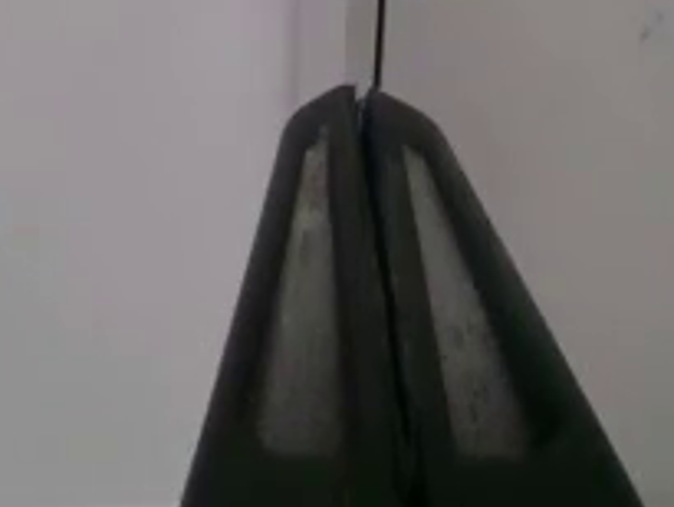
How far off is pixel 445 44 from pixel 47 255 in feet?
1.331

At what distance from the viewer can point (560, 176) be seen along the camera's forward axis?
32.4 cm

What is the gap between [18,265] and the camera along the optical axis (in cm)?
63.7

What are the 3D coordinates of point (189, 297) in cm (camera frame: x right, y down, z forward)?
(-9.3, 2.7, 66.7)

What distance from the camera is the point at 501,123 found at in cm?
30.7

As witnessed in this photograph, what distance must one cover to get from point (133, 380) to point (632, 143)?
465mm

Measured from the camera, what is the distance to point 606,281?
1.172 ft

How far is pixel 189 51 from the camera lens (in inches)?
21.97

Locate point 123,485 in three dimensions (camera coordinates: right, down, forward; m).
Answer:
(-0.156, 0.167, 0.780)

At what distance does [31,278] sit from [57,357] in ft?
0.222

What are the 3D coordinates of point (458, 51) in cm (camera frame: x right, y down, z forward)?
(3.2, -5.5, 28.9)

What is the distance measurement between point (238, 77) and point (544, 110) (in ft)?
0.959

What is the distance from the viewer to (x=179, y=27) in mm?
549

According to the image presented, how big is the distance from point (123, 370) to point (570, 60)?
47.3cm

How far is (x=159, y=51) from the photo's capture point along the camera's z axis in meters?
0.557

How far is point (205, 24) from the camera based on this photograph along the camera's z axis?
1.803 ft

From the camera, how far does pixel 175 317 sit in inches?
26.64

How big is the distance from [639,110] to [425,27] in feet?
0.237
